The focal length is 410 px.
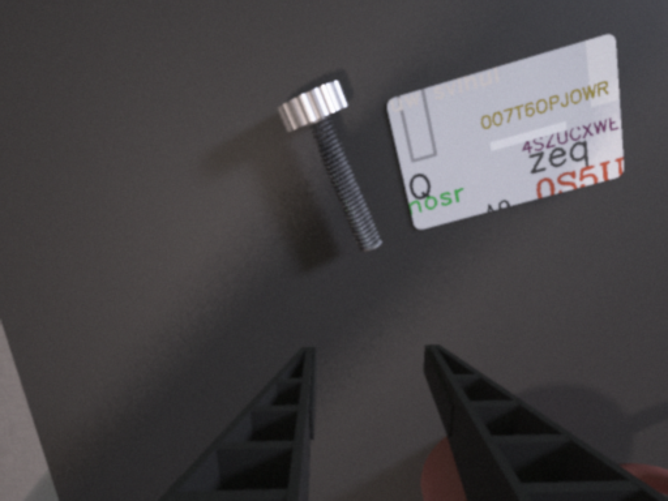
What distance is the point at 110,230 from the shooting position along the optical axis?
0.177 m

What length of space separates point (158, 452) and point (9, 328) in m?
0.093

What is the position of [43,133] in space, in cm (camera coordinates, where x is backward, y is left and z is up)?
(-16.4, 11.5, 4.6)

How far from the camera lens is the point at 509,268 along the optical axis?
181 millimetres

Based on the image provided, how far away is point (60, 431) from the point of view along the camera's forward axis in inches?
8.26

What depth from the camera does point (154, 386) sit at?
201 mm

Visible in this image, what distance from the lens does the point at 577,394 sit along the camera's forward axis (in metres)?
0.201

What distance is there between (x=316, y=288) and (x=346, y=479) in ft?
0.361

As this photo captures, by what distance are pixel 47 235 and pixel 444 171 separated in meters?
0.169

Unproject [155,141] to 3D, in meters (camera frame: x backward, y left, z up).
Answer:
(-0.165, 0.071, 0.043)

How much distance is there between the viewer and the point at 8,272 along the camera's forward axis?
183 mm

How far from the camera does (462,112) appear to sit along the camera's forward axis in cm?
16.0

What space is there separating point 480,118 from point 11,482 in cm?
167.6

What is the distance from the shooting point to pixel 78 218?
0.575 feet

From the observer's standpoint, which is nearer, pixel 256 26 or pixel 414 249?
pixel 256 26

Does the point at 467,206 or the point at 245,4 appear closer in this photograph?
the point at 245,4

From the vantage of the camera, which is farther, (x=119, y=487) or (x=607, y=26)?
(x=119, y=487)
